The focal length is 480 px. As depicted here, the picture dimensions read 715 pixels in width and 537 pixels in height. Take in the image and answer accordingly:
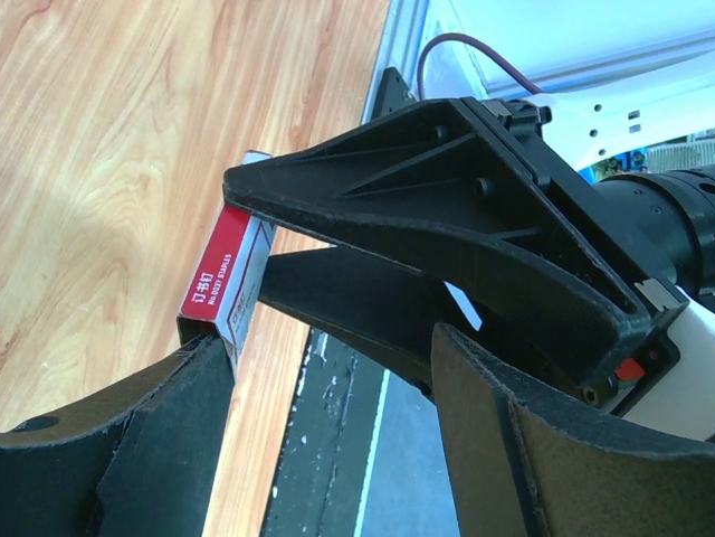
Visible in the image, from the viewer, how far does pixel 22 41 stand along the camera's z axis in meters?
0.21

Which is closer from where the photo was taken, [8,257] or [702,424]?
[702,424]

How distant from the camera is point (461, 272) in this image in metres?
0.13

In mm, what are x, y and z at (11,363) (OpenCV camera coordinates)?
(-152, 41, 203)

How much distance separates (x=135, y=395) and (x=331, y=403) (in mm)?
326

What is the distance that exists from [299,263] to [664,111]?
0.33 meters

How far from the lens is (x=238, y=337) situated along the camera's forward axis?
0.14 metres

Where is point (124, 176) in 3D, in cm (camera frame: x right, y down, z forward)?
(-12.4, -4.9, 25.1)

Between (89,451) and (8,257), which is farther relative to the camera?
(8,257)

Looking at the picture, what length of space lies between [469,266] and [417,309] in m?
0.05

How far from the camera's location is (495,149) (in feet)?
0.47

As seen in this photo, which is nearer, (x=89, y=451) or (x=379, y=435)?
(x=89, y=451)

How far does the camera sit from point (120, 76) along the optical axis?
25.0cm

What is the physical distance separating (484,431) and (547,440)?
2.8 centimetres

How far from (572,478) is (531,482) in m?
0.01

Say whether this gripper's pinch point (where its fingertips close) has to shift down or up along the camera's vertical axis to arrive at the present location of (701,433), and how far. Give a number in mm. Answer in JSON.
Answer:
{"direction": "down", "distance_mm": 21}

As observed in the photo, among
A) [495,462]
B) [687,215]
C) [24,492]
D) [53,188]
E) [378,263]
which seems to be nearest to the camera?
[24,492]

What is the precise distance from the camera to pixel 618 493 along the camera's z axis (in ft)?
0.18

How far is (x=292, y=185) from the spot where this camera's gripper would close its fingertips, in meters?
0.05

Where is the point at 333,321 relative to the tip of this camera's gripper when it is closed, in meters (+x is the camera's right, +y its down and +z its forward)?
(-0.001, 0.000, 0.024)

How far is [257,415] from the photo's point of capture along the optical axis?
32.9 centimetres

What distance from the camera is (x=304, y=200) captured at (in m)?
0.15

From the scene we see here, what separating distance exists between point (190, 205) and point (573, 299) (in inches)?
9.32

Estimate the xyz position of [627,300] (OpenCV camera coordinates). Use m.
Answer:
(0.059, 0.007, 0.108)

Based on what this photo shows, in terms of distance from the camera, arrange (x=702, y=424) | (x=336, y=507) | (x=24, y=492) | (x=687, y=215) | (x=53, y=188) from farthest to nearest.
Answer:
(x=336, y=507), (x=53, y=188), (x=687, y=215), (x=702, y=424), (x=24, y=492)

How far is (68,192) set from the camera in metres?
0.23

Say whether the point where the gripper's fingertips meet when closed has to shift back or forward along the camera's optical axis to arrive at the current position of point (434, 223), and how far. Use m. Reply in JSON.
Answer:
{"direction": "back", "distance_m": 0.019}
